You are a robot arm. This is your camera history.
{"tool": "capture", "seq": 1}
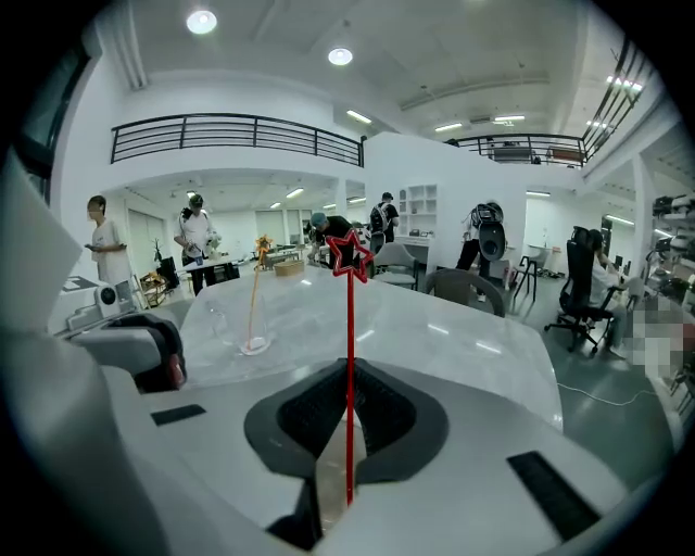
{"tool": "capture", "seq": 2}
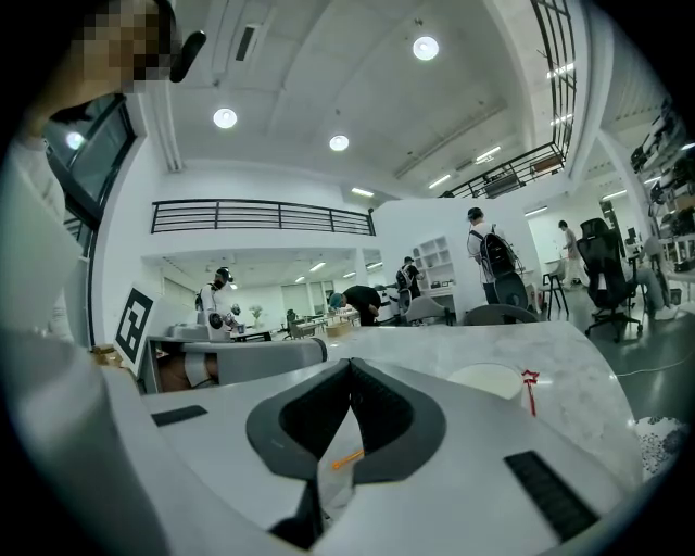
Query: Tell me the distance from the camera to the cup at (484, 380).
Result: Approximately 0.13 m
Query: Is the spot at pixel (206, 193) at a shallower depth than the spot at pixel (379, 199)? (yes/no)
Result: Yes
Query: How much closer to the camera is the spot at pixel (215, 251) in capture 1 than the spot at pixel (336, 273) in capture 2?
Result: 4.41 m
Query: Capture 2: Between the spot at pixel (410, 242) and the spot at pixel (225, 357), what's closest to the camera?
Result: The spot at pixel (225, 357)
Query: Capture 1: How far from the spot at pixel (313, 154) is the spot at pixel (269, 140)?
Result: Approximately 1.04 m
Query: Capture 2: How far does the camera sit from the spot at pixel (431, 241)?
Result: Approximately 3.56 m
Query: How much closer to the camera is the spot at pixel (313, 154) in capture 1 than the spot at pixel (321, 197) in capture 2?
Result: 1.24 m
